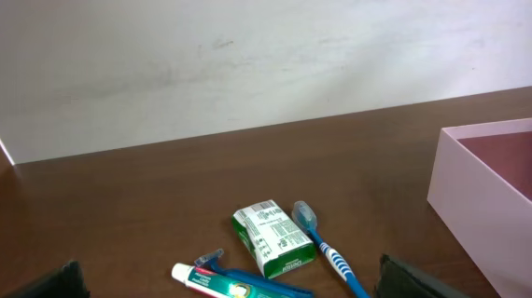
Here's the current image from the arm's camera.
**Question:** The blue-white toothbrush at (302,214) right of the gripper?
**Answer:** Yes

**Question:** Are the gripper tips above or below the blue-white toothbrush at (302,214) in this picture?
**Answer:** In the picture, the gripper tips are below the blue-white toothbrush at (302,214).

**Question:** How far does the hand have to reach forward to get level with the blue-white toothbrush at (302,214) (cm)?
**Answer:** The blue-white toothbrush at (302,214) is 21.4 centimetres ahead.

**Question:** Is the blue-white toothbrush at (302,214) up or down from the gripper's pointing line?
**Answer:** The gripper should go down.

